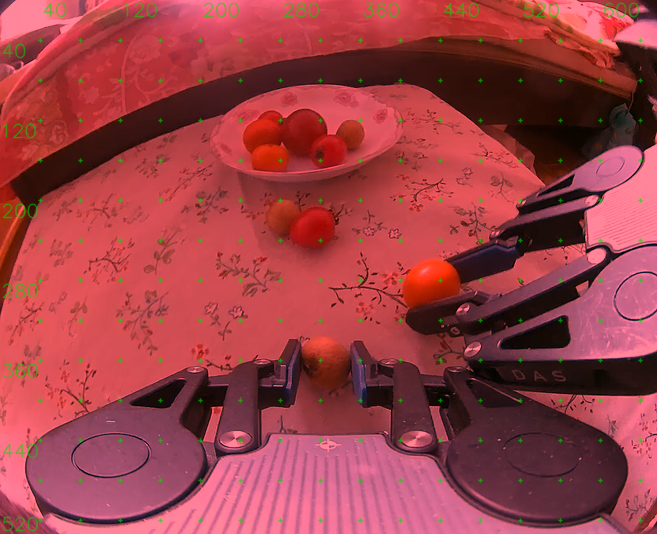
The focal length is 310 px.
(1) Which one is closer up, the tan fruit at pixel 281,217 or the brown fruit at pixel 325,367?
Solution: The brown fruit.
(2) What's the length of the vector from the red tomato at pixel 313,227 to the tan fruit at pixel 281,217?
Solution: 26 mm.
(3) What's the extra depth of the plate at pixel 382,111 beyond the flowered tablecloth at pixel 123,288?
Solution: 79 mm.
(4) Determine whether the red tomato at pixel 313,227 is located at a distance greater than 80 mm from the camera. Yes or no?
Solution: Yes.
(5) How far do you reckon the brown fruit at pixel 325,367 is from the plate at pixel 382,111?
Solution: 258 mm.
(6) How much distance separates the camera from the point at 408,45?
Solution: 346 mm.
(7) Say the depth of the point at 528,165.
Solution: 663 mm.
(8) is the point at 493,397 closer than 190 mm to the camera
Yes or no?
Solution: Yes.
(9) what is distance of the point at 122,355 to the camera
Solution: 168 mm.
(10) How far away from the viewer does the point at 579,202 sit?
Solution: 102 mm.
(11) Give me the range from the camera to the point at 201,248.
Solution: 219 mm.
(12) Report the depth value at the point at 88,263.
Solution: 214 mm.
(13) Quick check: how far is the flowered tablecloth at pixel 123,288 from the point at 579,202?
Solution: 291 mm.
